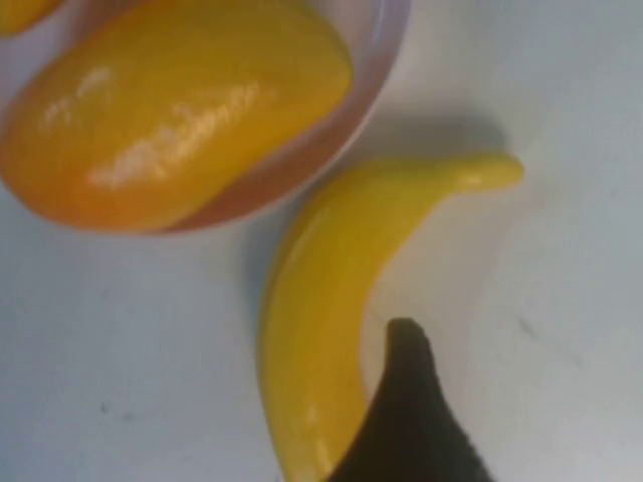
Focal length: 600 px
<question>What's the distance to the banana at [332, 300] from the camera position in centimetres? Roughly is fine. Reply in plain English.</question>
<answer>The banana at [332, 300] is at a depth of 20 centimeters.</answer>
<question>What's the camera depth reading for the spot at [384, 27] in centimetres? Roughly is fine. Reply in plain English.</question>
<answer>The spot at [384, 27] appears at a camera distance of 20 centimeters.</answer>
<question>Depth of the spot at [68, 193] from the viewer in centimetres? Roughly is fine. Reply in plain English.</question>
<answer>From the lens, the spot at [68, 193] is about 19 centimeters away.</answer>
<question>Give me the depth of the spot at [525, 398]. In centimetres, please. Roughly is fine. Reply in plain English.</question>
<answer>Measured from the camera, the spot at [525, 398] is 22 centimeters away.</answer>
